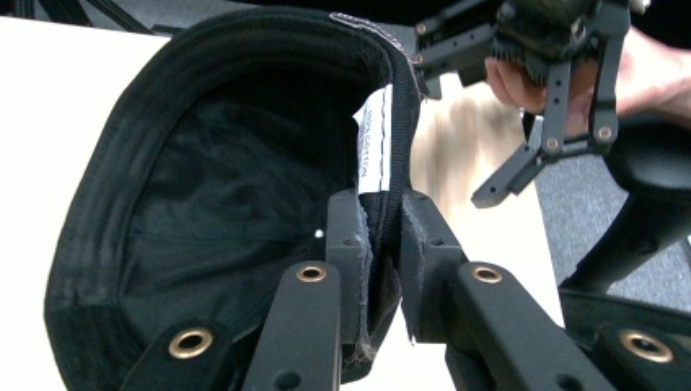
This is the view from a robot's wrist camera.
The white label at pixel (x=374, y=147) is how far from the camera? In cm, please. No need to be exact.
11 centimeters

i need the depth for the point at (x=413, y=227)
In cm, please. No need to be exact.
9 centimeters

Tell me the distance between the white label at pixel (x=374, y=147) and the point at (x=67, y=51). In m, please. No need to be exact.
0.37 meters

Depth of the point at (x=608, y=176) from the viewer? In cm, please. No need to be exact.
117 centimeters

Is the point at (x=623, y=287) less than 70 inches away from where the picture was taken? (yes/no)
yes

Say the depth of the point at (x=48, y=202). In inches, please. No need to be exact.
10 inches

